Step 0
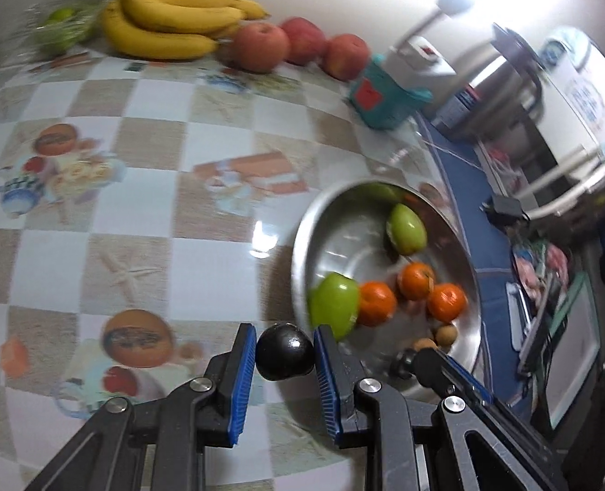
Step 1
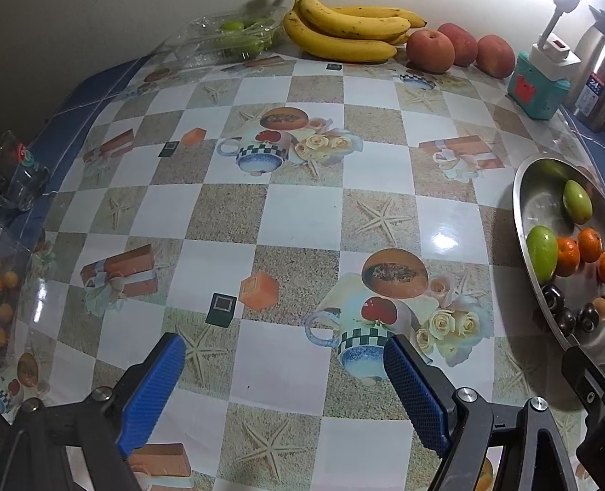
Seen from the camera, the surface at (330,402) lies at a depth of 169 millimetres.
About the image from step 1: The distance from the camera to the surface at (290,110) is 293 millimetres.
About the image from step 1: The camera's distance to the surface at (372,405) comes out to 166 millimetres.
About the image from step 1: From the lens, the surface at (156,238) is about 235 millimetres away.
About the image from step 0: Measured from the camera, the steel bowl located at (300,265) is 194 millimetres away.
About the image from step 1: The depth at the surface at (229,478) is 144 millimetres.
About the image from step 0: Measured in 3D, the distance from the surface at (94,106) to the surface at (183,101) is 96 millimetres.
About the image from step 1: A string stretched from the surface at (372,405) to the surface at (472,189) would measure 213 millimetres.
